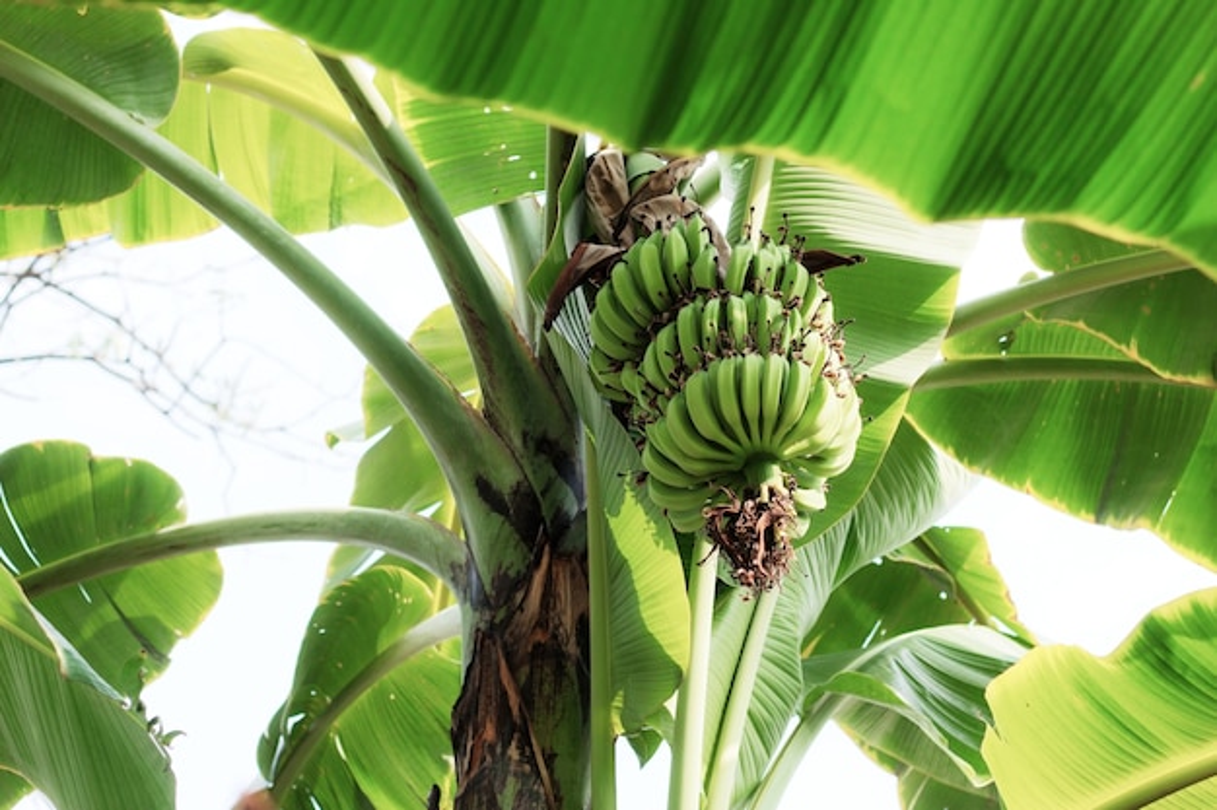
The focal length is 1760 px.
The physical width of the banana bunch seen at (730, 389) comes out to 0.3 m.
